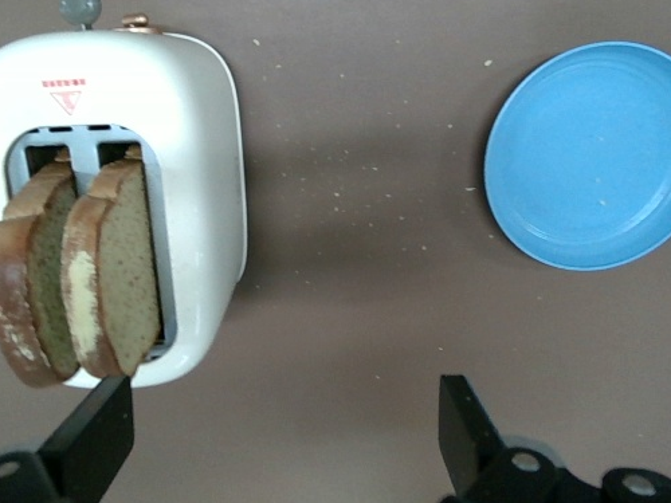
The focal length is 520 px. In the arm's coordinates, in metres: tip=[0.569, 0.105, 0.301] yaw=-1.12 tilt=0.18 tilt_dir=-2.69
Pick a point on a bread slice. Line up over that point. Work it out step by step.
Bread slice: pixel (23, 243)
Spot straight below the gripper: (308, 166)
Error right in the image ≈ -0.128 m
Error up in the image ≈ 0.018 m (measured parallel to the ground, though from here the point appears below the landing spot)
Image right, in the arm's axes = (cos(yaw), sin(yaw)) = (cos(-1.12), sin(-1.12)) = (0.436, -0.900)
Image up, in the arm's axes = (-sin(yaw), cos(yaw)) = (0.900, 0.436)
Move = error right · image right + error up · image up = -0.128 · (0.436, -0.900) + 0.018 · (0.900, 0.436) = (-0.040, 0.123) m
Goal = tip + move = (0.569, 0.105) + (-0.040, 0.123) = (0.529, 0.228) m
Distance to move = √((-0.040)² + 0.123²) = 0.129 m
Lined up to begin with (within 0.02 m)? 0.129 ≥ 0.02, so no
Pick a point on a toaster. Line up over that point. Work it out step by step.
Toaster: pixel (91, 93)
Spot straight below the gripper: (308, 166)
Error right in the image ≈ -0.112 m
Error up in the image ≈ 0.081 m
Image right, in the arm's axes = (cos(yaw), sin(yaw)) = (cos(-1.12), sin(-1.12)) = (0.436, -0.900)
Image up, in the arm's axes = (-sin(yaw), cos(yaw)) = (0.900, 0.436)
Move = error right · image right + error up · image up = -0.112 · (0.436, -0.900) + 0.081 · (0.900, 0.436) = (0.024, 0.136) m
Goal = tip + move = (0.569, 0.105) + (0.024, 0.136) = (0.593, 0.241) m
Distance to move = √(0.024² + 0.136²) = 0.138 m
Lined up to begin with (within 0.02 m)? 0.138 ≥ 0.02, so no
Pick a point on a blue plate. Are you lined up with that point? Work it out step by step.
Blue plate: pixel (601, 149)
Spot straight below the gripper: (308, 166)
Error right in the image ≈ 0.260 m
Error up in the image ≈ 0.011 m
Image right, in the arm's axes = (cos(yaw), sin(yaw)) = (cos(-1.12), sin(-1.12)) = (0.436, -0.900)
Image up, in the arm's axes = (-sin(yaw), cos(yaw)) = (0.900, 0.436)
Move = error right · image right + error up · image up = 0.260 · (0.436, -0.900) + 0.011 · (0.900, 0.436) = (0.123, -0.229) m
Goal = tip + move = (0.569, 0.105) + (0.123, -0.229) = (0.692, -0.124) m
Distance to move = √(0.123² + (-0.229)²) = 0.260 m
Lined up (within 0.02 m)? 0.260 ≥ 0.02, so no
